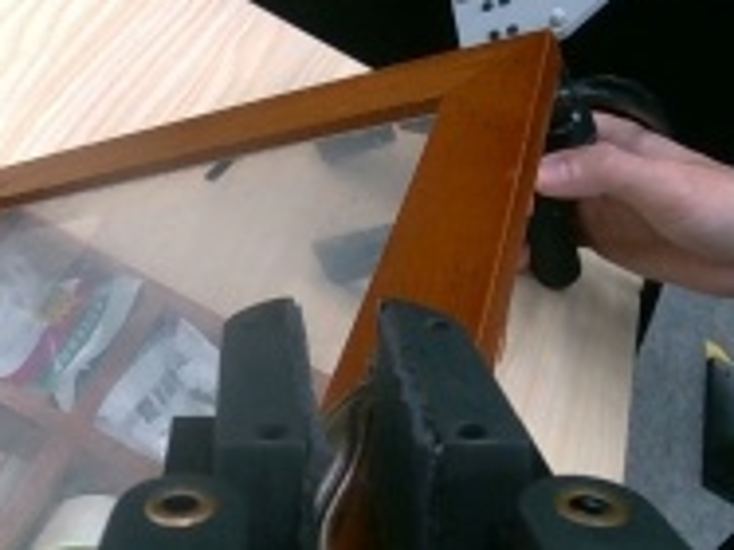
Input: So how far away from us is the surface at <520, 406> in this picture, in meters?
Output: Its depth is about 0.416 m.
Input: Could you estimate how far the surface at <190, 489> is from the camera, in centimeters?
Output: Roughly 7.2 cm from the viewpoint.
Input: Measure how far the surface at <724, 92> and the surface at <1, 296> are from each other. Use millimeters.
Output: Around 600 mm, point to point.
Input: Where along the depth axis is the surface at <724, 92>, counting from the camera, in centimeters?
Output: It's roughly 69.4 cm from the lens.
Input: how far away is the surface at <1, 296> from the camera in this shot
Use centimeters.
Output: It's roughly 25.4 cm from the lens.
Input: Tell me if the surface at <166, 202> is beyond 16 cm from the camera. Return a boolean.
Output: true
